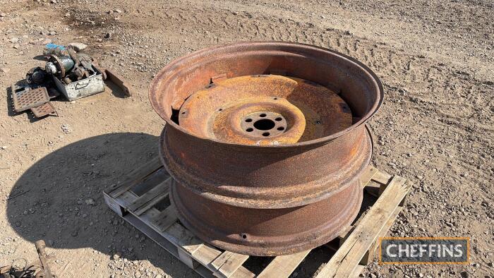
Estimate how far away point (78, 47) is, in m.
6.473
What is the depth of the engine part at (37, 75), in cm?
545.7
